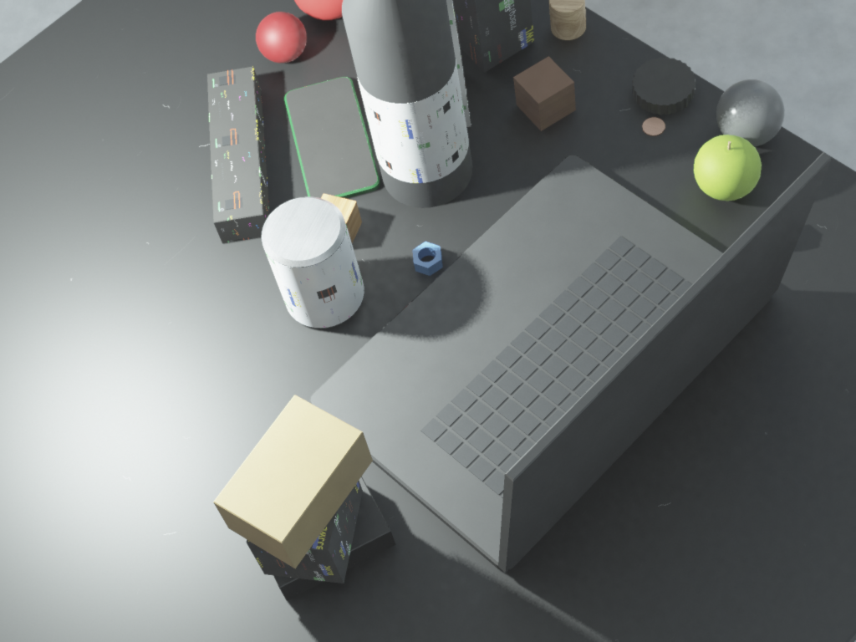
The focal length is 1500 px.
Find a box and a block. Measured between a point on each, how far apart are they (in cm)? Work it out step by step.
Box: at (294, 481), depth ≈ 112.4 cm
Block: at (544, 93), depth ≈ 142.7 cm
Gap in the image plane ≈ 39.9 cm
Depth gap = 142.7 − 112.4 = 30.3 cm
Distance = √(gap in the image plane² + depth gap²) = √(39.9² + 30.3²) = 50.1 cm
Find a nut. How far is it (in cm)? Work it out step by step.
Position in the image: (427, 252)
Edges: (425, 241), (429, 275)
Size in pixels = √((429 − 425)² + (275 − 241)²) = 34 px
Actual size ≈ 3.3 cm
Depth = focal length × actual size / size in pixels = 1500 × 3.3 / 34 = 145.6 cm
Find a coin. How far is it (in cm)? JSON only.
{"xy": [654, 126], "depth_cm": 144.0}
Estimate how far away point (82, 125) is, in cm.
153.3
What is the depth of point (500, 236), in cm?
138.3
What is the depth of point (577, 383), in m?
1.293
